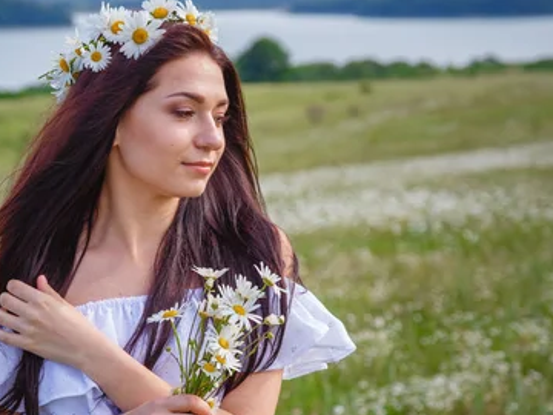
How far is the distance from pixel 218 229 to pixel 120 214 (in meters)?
0.31

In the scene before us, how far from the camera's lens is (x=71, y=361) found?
108 inches

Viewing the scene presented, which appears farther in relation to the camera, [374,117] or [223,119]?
[374,117]

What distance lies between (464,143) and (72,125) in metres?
22.9

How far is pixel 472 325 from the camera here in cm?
855

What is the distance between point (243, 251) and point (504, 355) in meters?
4.83

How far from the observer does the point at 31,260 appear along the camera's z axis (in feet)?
9.83

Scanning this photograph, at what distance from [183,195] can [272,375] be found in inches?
23.0

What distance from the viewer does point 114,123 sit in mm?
2943

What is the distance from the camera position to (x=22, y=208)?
3050 mm

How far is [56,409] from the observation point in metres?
2.88

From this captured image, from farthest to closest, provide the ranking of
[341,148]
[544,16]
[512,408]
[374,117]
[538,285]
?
[544,16] → [374,117] → [341,148] → [538,285] → [512,408]

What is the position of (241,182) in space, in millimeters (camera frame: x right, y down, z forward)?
(-110, -80, 3286)

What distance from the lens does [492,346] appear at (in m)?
7.95

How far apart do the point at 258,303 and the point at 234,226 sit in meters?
0.29

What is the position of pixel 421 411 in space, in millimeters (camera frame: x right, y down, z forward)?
(898, 1259, 6448)

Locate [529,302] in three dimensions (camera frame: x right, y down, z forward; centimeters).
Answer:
(219, 82, 902)

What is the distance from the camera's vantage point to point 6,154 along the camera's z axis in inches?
1055

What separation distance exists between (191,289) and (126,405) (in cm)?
42

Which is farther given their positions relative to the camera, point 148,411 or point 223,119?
point 223,119

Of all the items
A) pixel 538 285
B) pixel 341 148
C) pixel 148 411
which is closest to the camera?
pixel 148 411

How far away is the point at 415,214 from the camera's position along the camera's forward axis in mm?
13905

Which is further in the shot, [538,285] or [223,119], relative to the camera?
[538,285]
